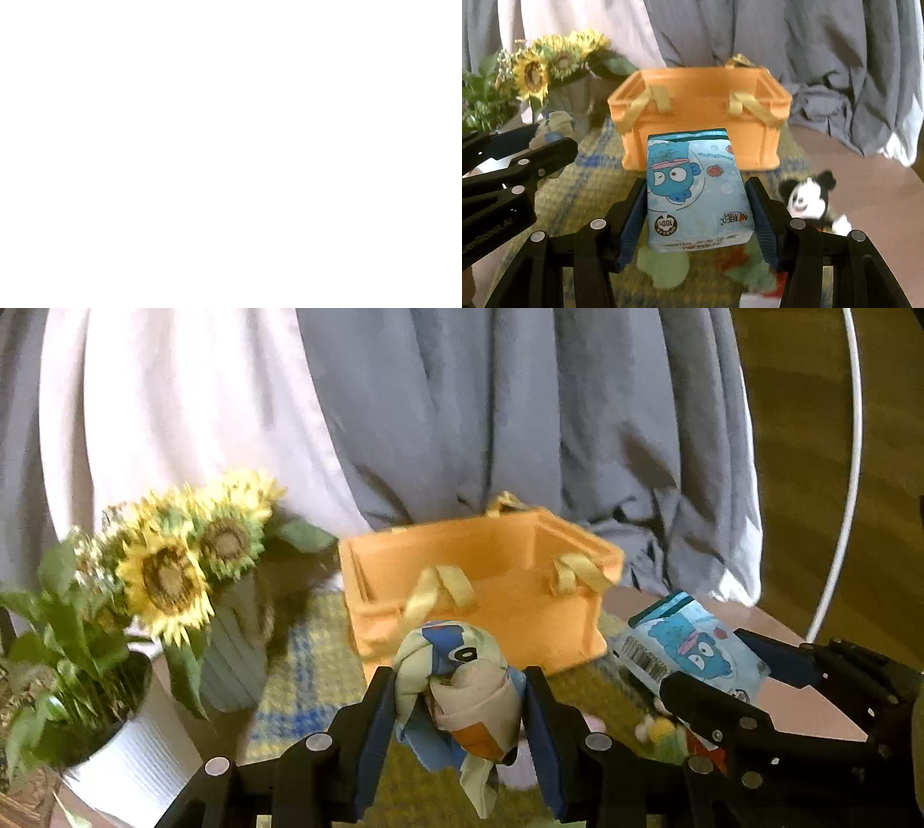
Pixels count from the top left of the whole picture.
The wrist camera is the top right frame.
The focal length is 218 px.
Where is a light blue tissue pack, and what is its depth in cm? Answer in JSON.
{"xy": [695, 192], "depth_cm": 10.4}
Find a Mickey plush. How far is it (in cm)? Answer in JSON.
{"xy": [808, 197], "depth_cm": 24.6}
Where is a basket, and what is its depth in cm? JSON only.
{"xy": [699, 114], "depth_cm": 32.3}
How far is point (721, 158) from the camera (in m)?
0.12
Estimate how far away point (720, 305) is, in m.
0.18
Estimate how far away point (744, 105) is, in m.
0.30
